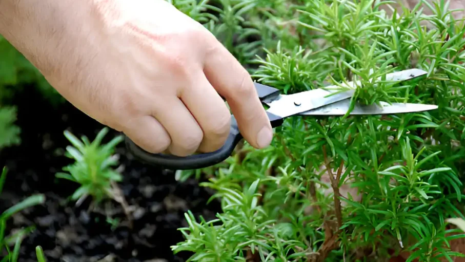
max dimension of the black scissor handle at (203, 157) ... 9.2 cm.
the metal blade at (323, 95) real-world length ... 11.2 cm.
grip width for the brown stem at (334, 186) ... 0.5 cm.
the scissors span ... 20.4 cm.
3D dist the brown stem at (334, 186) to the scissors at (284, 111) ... 7.2 cm.
